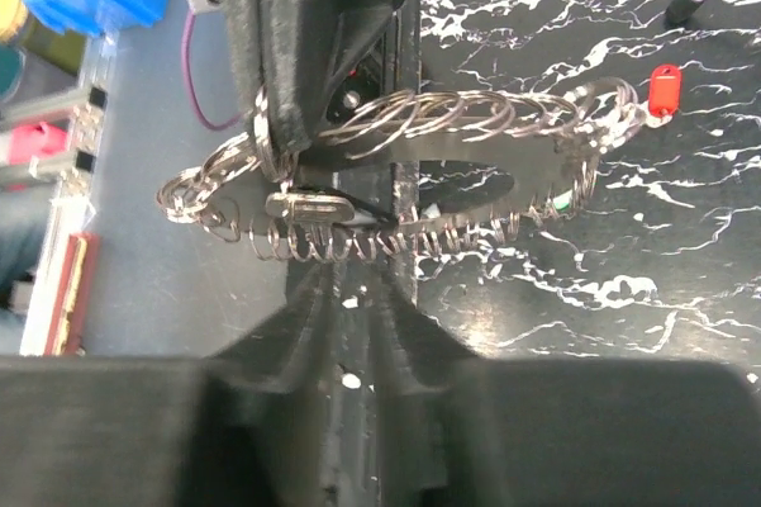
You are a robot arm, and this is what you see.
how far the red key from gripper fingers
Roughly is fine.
about 0.40 metres

